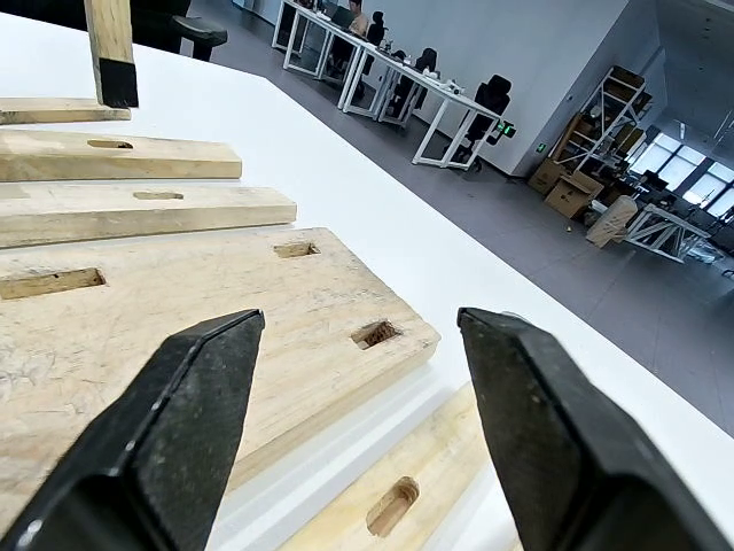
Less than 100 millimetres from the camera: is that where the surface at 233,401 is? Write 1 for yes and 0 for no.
1
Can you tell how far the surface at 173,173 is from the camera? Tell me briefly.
297 millimetres or so.
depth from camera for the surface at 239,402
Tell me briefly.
Approximately 87 millimetres.
